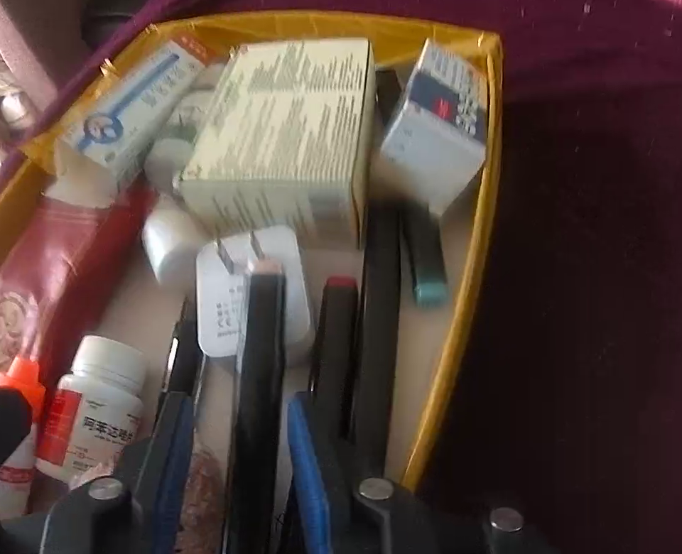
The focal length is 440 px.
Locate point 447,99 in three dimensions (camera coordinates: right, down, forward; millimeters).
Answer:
(45, -69, 162)

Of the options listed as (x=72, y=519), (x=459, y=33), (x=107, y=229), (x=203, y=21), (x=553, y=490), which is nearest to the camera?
(x=72, y=519)

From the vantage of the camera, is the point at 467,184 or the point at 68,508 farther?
the point at 467,184

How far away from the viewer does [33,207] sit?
7.72 inches

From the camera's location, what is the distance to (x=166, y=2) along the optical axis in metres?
0.334

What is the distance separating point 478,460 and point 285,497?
6.9cm

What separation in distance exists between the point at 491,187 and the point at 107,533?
160 millimetres

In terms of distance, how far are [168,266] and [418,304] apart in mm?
99

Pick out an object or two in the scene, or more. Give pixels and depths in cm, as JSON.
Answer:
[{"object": "black marker", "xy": [252, 470], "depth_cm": 10.9}, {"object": "large white box", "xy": [280, 136], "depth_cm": 16.7}, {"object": "yellow-rimmed tray", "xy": [481, 228], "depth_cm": 14.2}, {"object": "white charger", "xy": [246, 293], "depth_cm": 13.2}, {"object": "red-labelled pill bottle", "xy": [92, 407], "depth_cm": 13.0}]

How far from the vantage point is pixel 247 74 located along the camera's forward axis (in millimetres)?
192

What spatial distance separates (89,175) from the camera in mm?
168

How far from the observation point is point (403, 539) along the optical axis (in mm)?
66

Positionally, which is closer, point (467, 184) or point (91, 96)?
point (467, 184)

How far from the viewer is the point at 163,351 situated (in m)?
0.166

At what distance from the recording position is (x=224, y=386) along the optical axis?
0.160 m

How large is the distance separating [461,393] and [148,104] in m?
0.198

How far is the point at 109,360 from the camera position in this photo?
0.141m

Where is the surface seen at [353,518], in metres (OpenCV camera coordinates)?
(0.004, 0.045, 0.074)
